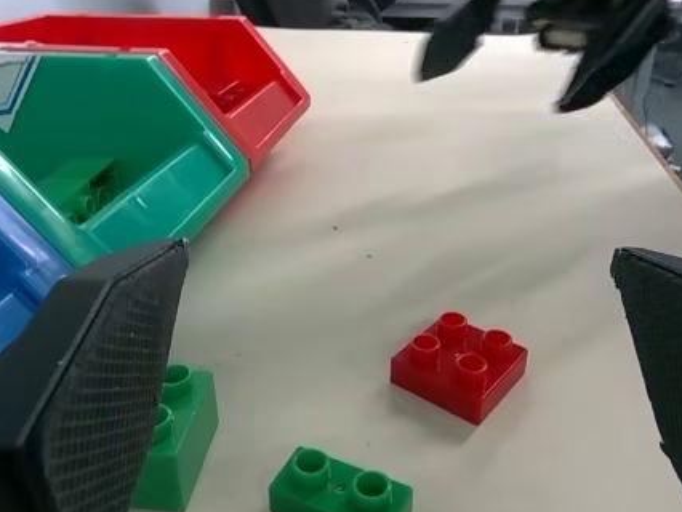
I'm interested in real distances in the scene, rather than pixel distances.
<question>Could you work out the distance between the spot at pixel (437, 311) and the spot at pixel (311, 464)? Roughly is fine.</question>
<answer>The distance from the spot at pixel (437, 311) to the spot at pixel (311, 464) is 4 in.</answer>
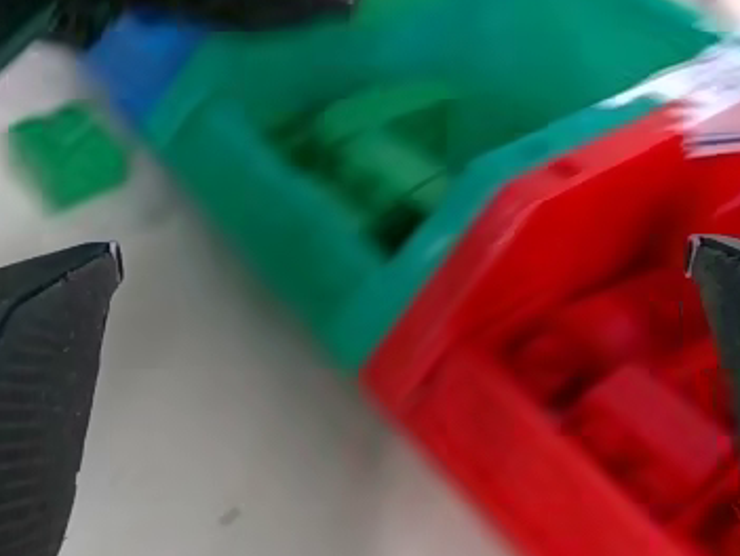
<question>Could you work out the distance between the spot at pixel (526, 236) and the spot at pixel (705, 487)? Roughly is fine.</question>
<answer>The distance from the spot at pixel (526, 236) to the spot at pixel (705, 487) is 3 in.</answer>
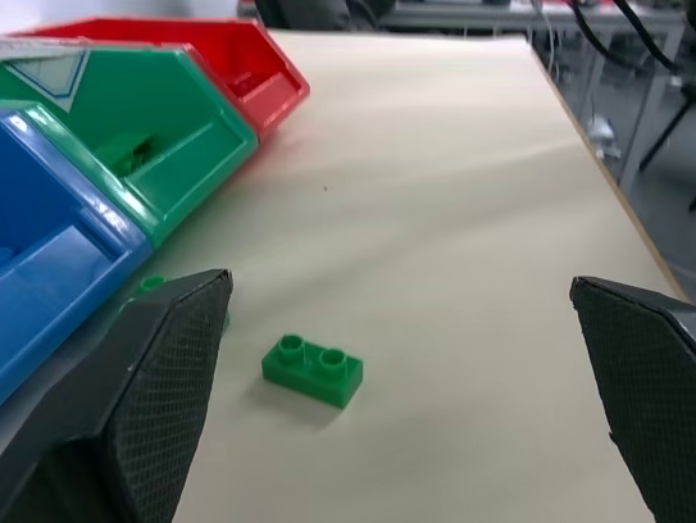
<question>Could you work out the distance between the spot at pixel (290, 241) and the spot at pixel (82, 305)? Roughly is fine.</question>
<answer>The distance from the spot at pixel (290, 241) to the spot at pixel (82, 305) is 4 in.</answer>
